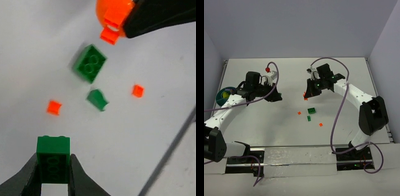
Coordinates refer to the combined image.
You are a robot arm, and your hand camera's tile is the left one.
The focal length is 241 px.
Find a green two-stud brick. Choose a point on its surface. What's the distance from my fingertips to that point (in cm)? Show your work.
Where the fingertips would meet: at (55, 158), depth ≈ 14.9 cm
Green two-stud brick: at (53, 154), depth ≈ 12.2 cm
Forward = object depth - fingertip depth = 12.2 - 14.9 = -2.7 cm
Right of the fingertips ≈ 0.0 cm
Down from the fingertips ≈ -0.5 cm
Total distance = sqrt(forward^2 + right^2 + down^2) = sqrt((-2.7)^2 + 0.0^2 + (-0.5)^2) = 2.7 cm
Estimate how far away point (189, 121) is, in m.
0.47
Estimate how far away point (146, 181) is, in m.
0.41
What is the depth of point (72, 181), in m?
0.10
